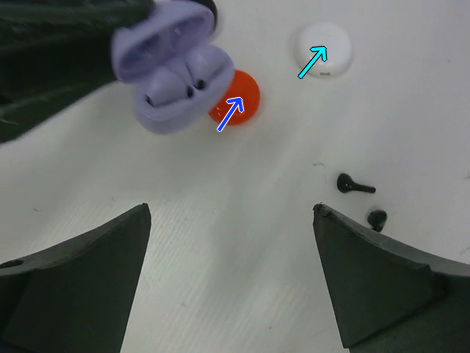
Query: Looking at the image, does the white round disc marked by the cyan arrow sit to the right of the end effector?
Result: yes
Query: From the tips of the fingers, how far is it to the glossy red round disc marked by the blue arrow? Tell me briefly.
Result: 0.120 m in a straight line.
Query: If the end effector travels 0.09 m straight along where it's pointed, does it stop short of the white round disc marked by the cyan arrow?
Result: yes
